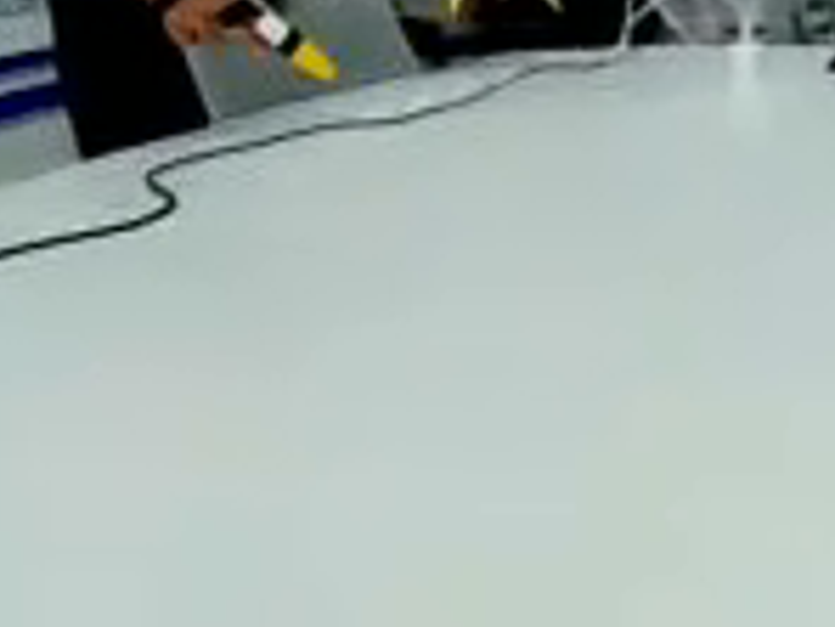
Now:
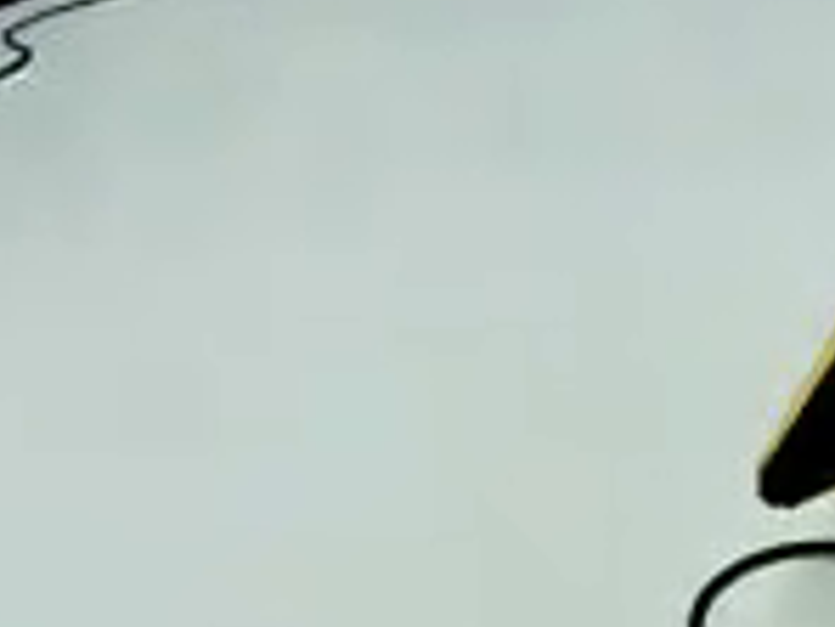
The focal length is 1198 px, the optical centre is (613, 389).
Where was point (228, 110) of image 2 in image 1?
[375, 280]
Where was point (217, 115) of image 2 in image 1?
[365, 285]
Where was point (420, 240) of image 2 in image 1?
[564, 427]
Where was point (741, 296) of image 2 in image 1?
out of view
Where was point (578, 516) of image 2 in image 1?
out of view
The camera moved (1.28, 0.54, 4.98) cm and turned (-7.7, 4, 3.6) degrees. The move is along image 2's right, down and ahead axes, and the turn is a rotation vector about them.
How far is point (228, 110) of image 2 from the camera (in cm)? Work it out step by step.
In image 1: (375, 280)
Lens distortion: too large to triangulate
Depth ≈ 55.1 cm
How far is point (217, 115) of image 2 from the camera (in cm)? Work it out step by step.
In image 1: (365, 285)
Lens distortion: too large to triangulate
Depth ≈ 53.7 cm
